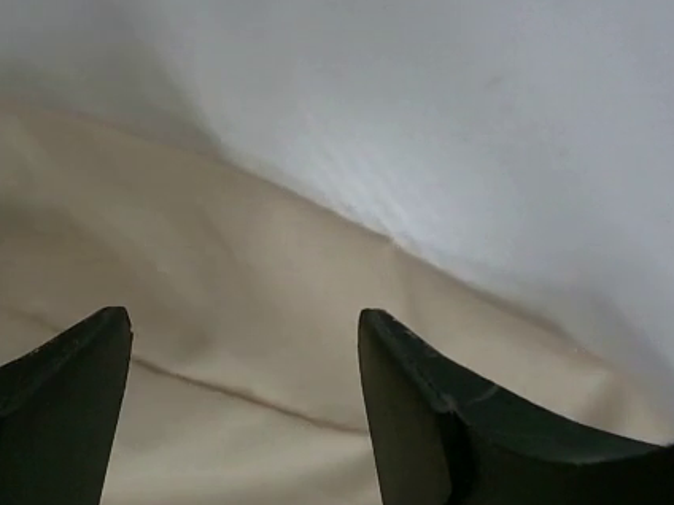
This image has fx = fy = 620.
<question>What's the distance to pixel (460, 61) from the camera position?</question>
<answer>Estimated at 18.9 centimetres.</answer>
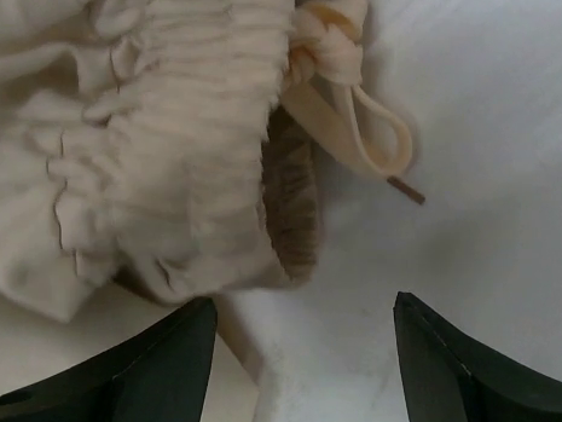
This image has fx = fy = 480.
<question>What's the distance to pixel (345, 385) from the camera position?</question>
<answer>Estimated at 19.2 centimetres.</answer>
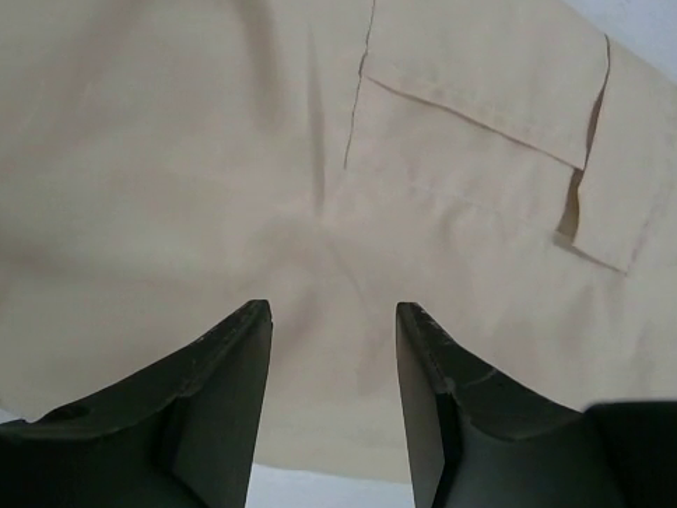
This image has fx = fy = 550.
<question>What's the distance to pixel (34, 191) from the camera position?</question>
<answer>Estimated at 21.6 centimetres.</answer>
